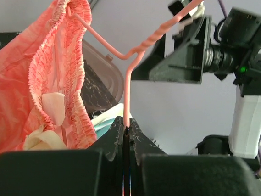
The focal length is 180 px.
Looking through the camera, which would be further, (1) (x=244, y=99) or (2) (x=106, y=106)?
(2) (x=106, y=106)

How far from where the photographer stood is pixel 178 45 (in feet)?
1.143

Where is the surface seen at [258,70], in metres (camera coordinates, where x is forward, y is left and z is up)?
(0.313, -0.228, 0.048)

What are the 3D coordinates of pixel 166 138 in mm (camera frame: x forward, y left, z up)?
(949, -192, -216)

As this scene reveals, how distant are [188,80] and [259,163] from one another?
310 mm

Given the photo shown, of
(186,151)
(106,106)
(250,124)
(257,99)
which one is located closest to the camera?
(257,99)

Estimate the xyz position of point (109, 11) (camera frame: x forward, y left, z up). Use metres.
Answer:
(0.840, 0.100, 0.412)

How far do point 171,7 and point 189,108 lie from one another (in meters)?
0.584

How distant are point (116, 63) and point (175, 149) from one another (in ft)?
1.803

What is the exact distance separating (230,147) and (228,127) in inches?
14.90

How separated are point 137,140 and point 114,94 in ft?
2.494

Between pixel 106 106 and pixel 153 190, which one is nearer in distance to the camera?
pixel 153 190

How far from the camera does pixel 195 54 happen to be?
0.895 feet

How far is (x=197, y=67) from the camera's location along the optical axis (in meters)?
0.271

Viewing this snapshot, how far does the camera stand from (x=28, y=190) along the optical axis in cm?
3.4

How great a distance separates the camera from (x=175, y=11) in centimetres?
33.1

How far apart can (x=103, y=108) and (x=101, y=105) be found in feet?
0.048

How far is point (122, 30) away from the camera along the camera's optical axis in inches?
33.22

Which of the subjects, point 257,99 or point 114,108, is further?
point 114,108

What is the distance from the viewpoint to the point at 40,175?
0.035 m

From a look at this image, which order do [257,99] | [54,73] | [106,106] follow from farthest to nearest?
[106,106] > [257,99] > [54,73]

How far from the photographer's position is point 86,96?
2.648ft

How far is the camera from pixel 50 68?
0.665 feet
